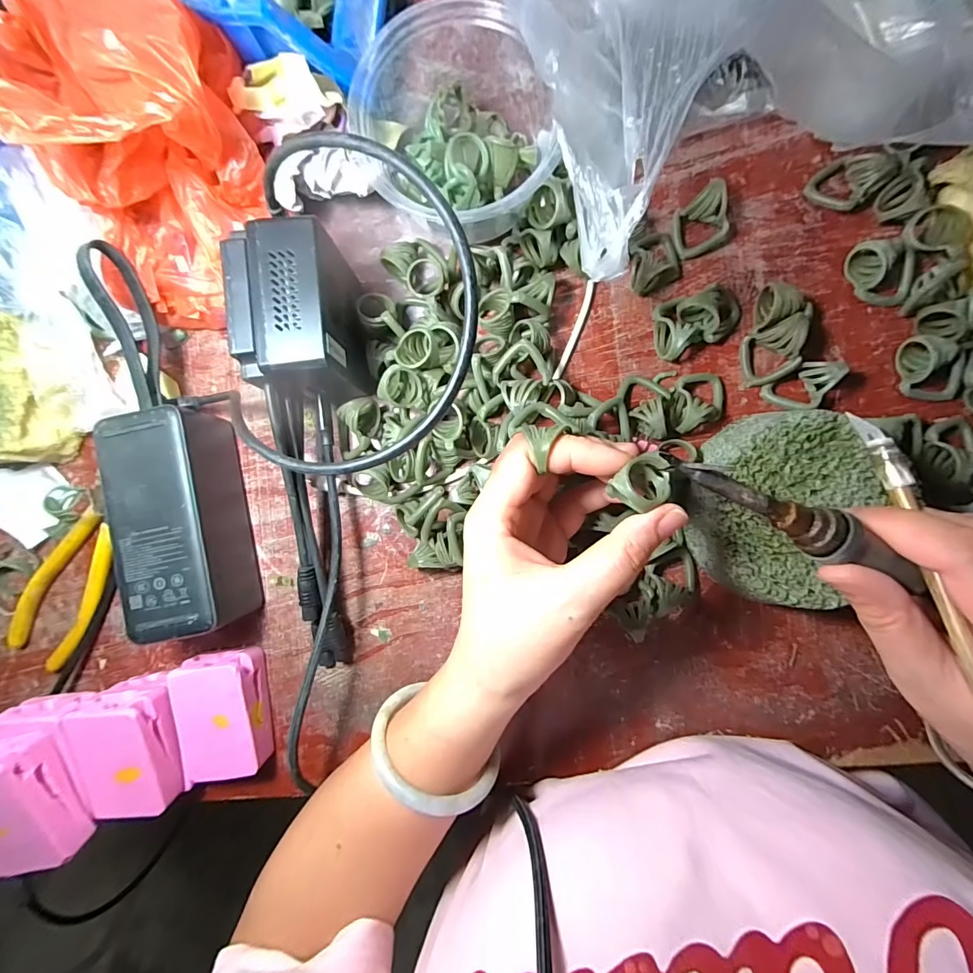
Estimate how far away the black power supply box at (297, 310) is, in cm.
23.8
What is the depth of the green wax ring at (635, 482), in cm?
18.9
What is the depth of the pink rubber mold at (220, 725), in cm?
27.7
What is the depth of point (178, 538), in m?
0.242
